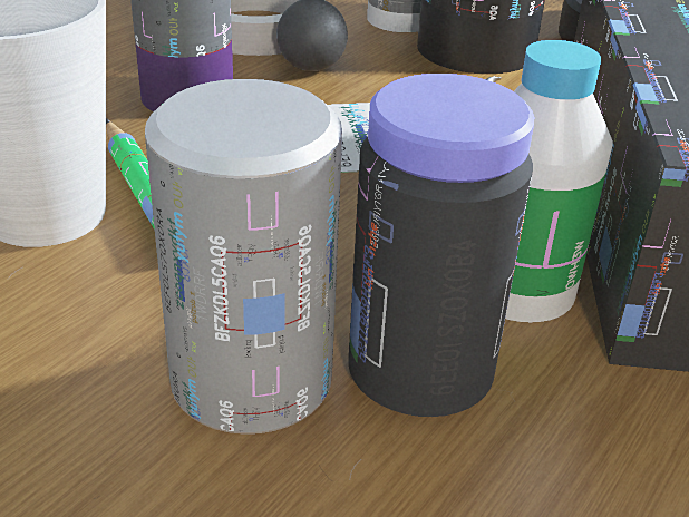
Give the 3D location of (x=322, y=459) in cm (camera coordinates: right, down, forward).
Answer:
(-0.8, 7.6, 33.7)

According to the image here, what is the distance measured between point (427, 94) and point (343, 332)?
129 millimetres

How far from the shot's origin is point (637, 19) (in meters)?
0.452

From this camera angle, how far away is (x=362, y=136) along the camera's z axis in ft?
1.793

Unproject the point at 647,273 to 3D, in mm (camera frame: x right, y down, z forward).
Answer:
(121, 6, 357)

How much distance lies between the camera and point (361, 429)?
350 millimetres

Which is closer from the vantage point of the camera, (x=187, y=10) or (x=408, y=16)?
(x=187, y=10)

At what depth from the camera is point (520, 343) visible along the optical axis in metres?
0.396

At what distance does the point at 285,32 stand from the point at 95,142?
0.685ft

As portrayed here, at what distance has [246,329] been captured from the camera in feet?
1.017

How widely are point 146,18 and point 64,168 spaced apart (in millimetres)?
149

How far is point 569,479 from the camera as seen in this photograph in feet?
1.095

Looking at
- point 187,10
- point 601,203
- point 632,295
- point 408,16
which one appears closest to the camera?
point 632,295

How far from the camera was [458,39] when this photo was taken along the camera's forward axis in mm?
621

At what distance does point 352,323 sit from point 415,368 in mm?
33

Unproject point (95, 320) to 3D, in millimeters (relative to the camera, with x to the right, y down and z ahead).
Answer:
(-111, 28, 397)

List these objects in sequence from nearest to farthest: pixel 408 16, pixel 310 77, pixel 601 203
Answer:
pixel 601 203
pixel 310 77
pixel 408 16

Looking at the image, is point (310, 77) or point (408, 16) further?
point (408, 16)

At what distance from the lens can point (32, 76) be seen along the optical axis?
0.381 meters

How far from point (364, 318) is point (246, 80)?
0.322 ft

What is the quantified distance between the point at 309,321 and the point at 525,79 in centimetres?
13.6

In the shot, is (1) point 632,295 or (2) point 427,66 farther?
(2) point 427,66

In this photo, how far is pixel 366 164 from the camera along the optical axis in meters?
0.308
